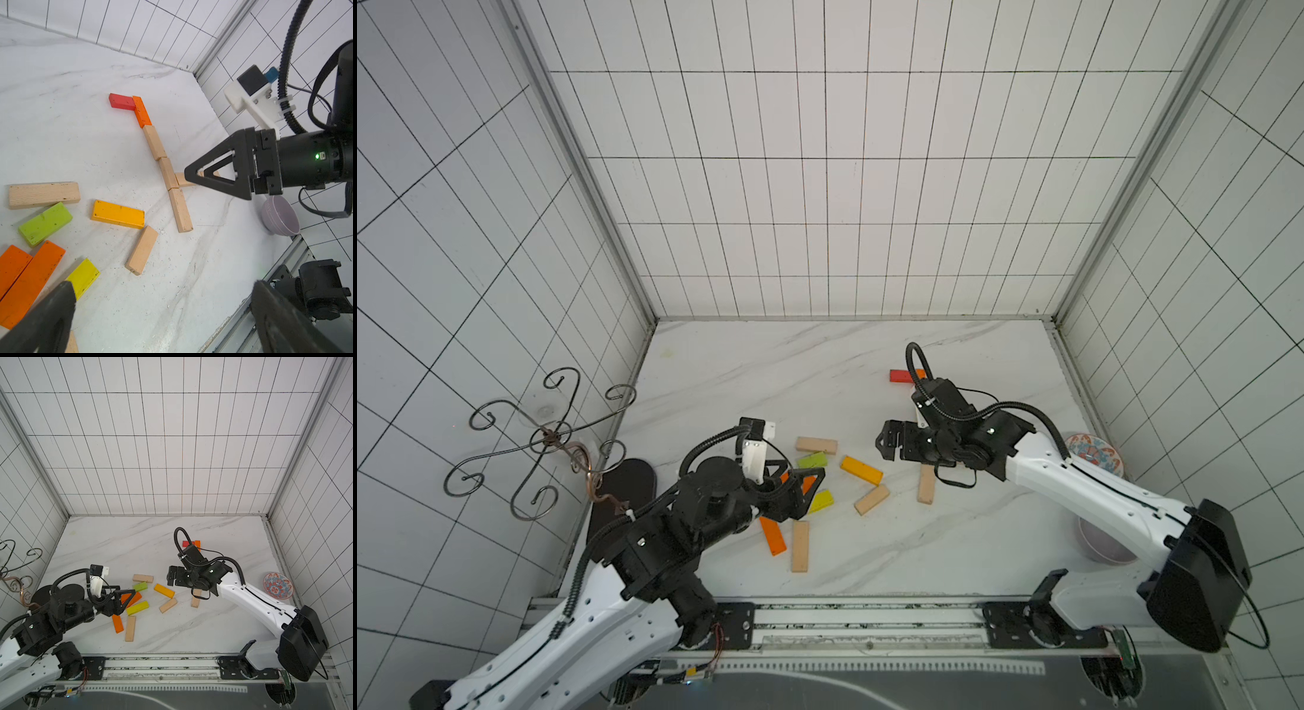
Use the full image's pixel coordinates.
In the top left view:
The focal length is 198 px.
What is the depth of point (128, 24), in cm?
56.1
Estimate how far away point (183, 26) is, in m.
0.649
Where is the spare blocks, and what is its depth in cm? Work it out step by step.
Location: (118, 214)
Opposite edges: (93, 209), (144, 221)
Size in pixels = sqrt((144 - 93)^2 + (221 - 209)^2) = 52 px
Actual size: about 9.0 cm
Depth = focal length * actual size / size in pixels = 198 * 9.0 / 52 = 34.3 cm
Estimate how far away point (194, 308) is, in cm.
34.2
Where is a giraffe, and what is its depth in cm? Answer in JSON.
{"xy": [155, 141], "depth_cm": 46.9}
